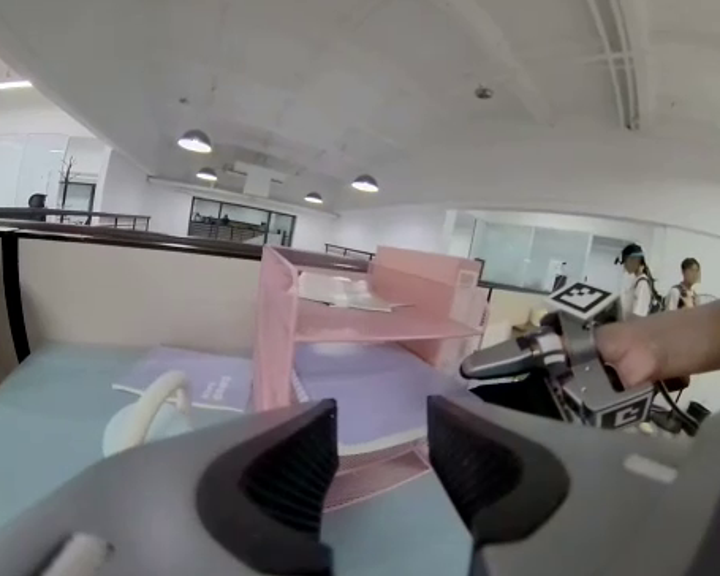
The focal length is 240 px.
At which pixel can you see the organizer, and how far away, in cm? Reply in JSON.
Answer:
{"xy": [388, 280], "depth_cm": 46.0}

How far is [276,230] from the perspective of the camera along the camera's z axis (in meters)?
6.29

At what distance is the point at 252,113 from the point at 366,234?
377.3 cm

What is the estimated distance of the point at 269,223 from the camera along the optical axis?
6.24m

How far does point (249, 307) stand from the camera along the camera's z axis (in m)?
0.59

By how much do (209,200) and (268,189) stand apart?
1707mm

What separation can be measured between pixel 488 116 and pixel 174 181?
7042 millimetres

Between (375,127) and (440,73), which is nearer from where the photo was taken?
(440,73)

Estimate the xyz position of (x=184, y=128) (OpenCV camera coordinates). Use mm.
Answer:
(-3477, -3078, 3553)

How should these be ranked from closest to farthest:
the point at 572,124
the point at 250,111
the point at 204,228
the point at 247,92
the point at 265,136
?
the point at 572,124, the point at 247,92, the point at 250,111, the point at 265,136, the point at 204,228

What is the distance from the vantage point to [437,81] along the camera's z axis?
2.61 metres

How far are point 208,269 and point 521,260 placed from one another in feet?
18.50

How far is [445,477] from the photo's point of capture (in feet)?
0.25

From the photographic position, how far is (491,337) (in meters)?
1.01

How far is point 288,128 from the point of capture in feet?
14.28

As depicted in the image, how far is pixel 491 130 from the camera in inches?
129.31

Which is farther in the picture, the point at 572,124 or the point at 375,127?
the point at 375,127

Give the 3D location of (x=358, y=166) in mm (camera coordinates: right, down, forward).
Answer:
(-64, -3020, 5527)
